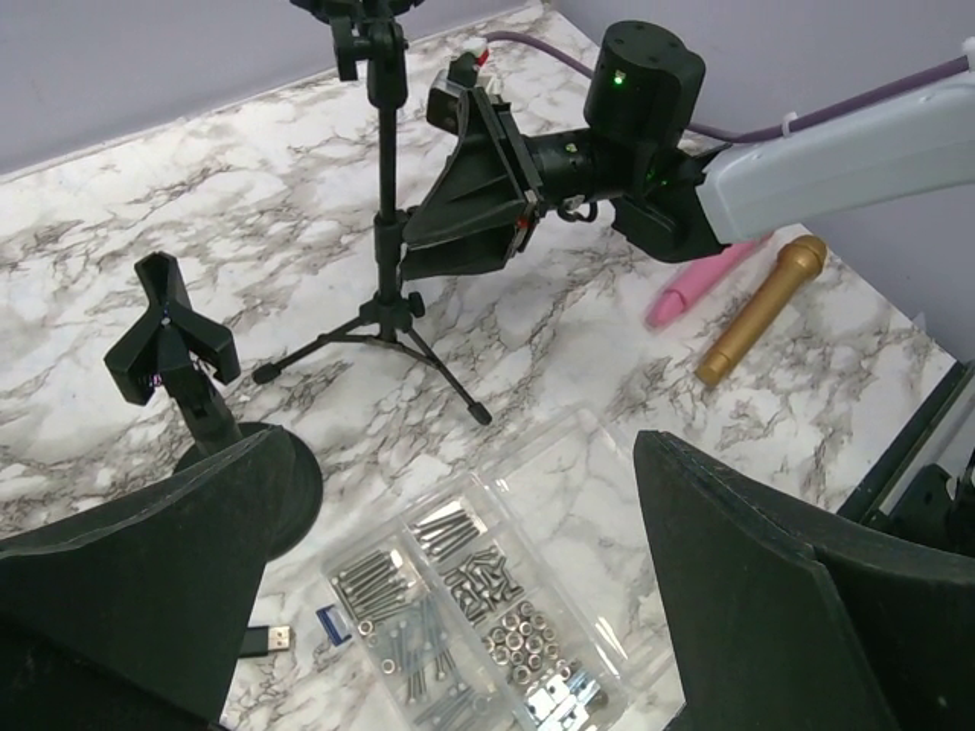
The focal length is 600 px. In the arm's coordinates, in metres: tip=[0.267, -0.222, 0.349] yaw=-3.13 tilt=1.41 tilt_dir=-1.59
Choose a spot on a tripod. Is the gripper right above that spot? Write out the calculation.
Tripod: pixel (381, 44)
Spot straight below the gripper: (394, 628)
Gap right in the picture ≈ -0.042 m
Gap up in the picture ≈ 0.236 m
Picture right, in the arm's axes = (cos(yaw), sin(yaw)) = (cos(-3.13), sin(-3.13)) = (-1.000, -0.012)
Picture up, in the arm's axes = (-sin(yaw), cos(yaw)) = (0.012, -1.000)
Move = gap right * picture right + gap up * picture up = -0.042 * (-1.000, -0.012) + 0.236 * (0.012, -1.000) = (0.045, -0.235) m
Goal = tip + move = (0.267, -0.222) + (0.045, -0.235) = (0.312, -0.457) m
Length of the move = sqrt(0.045^2 + (-0.235)^2) = 0.239 m
Lined up (within 0.02 m)? 0.239 >= 0.02, so no
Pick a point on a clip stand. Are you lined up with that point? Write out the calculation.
Clip stand: pixel (154, 354)
Spot straight below the gripper: (394, 628)
Gap right in the picture ≈ -0.123 m
Gap up in the picture ≈ 0.080 m
Picture right, in the arm's axes = (cos(yaw), sin(yaw)) = (cos(-3.13), sin(-3.13)) = (-1.000, -0.012)
Picture up, in the arm's axes = (-sin(yaw), cos(yaw)) = (0.012, -1.000)
Move = gap right * picture right + gap up * picture up = -0.123 * (-1.000, -0.012) + 0.080 * (0.012, -1.000) = (0.124, -0.079) m
Goal = tip + move = (0.267, -0.222) + (0.124, -0.079) = (0.391, -0.301) m
Length of the move = sqrt(0.124^2 + (-0.079)^2) = 0.147 m
Lined up (within 0.02 m)? 0.147 >= 0.02, so no
